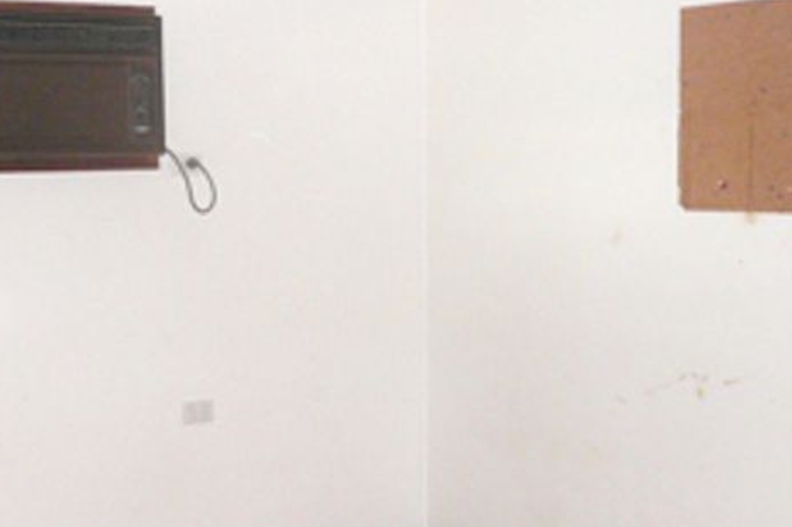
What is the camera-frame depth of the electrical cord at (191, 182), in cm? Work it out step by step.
Edges: (171, 148), (205, 216)
Real size across the line of sight ≈ 26.5 cm
Apparent size = √((205 - 171)² + (216 - 148)²) = 76 px
Focal length ≈ 1560 px
Depth = focal length × real size / apparent size = 1560 × 26.5 / 76 = 543.9 cm
